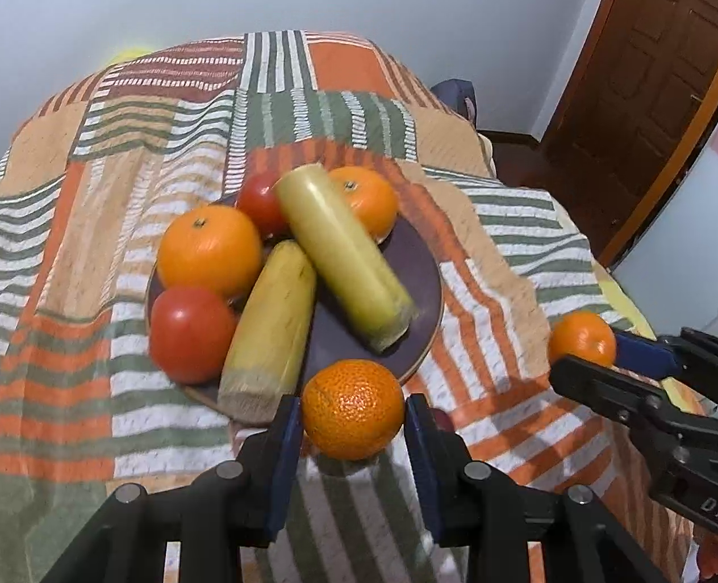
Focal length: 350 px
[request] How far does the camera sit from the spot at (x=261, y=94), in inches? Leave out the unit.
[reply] 14.7
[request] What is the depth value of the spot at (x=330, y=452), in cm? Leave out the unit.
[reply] 10.9
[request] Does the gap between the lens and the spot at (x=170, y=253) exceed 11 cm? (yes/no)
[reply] yes
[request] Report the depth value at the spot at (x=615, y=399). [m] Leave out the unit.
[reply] 0.100
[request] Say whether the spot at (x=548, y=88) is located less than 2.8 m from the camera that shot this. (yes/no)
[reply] yes
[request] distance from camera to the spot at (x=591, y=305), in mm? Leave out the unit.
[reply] 262
